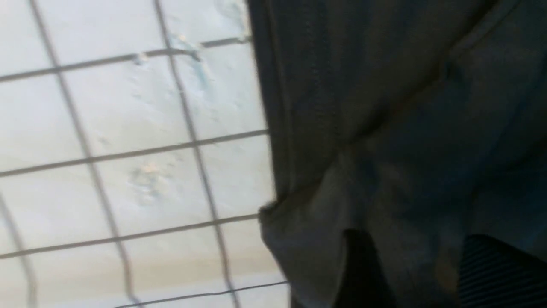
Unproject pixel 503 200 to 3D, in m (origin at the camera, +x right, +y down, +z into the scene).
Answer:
(0.102, 0.019, 0.174)

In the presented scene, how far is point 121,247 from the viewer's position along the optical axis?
0.186 metres

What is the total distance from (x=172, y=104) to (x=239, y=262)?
8.3 cm

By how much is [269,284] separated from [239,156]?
0.226ft

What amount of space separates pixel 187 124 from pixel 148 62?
2.9 centimetres

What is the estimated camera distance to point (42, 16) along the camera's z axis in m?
0.152

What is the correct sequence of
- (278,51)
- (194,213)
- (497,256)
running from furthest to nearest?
(194,213)
(278,51)
(497,256)

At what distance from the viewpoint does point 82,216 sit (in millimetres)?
181

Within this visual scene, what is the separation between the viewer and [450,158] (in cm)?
16.7

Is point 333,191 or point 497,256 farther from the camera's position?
point 333,191

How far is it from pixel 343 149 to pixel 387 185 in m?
0.026

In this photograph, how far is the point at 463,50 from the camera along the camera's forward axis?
0.159 m

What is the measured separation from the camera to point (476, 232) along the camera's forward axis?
17.9cm

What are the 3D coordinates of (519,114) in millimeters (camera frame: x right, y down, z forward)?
(104, -19, 165)

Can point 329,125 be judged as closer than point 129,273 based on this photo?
Yes

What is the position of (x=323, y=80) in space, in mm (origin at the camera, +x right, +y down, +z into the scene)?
(20, -33, 162)

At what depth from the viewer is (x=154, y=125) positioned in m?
0.168

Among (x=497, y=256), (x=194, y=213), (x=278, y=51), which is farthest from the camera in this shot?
(x=194, y=213)

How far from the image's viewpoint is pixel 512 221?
176 mm

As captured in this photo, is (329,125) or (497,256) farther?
(329,125)

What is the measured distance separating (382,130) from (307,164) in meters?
0.035

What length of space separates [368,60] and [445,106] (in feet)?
0.125

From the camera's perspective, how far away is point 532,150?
16.9 cm
